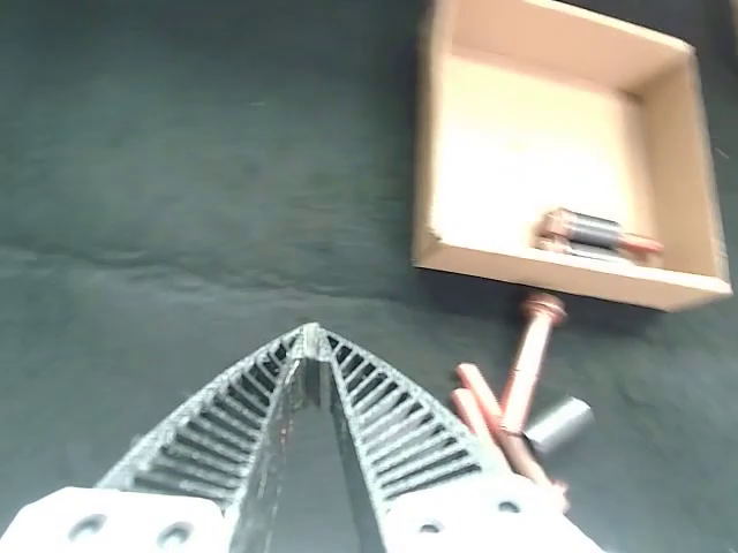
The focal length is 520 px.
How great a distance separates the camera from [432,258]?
0.251 m

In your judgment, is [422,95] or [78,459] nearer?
[78,459]

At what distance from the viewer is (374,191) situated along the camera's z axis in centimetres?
26.7

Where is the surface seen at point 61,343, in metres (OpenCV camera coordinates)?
(-0.120, 0.031, 0.214)

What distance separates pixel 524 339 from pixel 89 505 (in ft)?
0.720

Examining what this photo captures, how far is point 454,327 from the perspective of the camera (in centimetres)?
25.5

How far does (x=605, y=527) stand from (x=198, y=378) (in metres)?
0.193

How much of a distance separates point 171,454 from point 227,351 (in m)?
0.144

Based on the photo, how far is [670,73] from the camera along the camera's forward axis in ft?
0.988

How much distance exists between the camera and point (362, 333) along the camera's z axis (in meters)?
0.244

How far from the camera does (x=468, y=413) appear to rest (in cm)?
23.9

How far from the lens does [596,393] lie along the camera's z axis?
0.254 meters

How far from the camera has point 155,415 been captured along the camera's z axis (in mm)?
213

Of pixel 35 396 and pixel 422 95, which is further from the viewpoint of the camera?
pixel 422 95

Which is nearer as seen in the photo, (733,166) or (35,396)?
(35,396)

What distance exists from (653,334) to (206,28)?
0.285 m

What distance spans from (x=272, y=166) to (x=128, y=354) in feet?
0.361

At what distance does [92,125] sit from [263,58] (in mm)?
93

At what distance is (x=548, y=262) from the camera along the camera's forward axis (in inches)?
9.44

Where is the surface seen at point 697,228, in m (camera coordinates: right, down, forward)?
(0.170, -0.020, 0.264)

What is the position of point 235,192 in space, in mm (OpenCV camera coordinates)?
(-58, -37, 253)
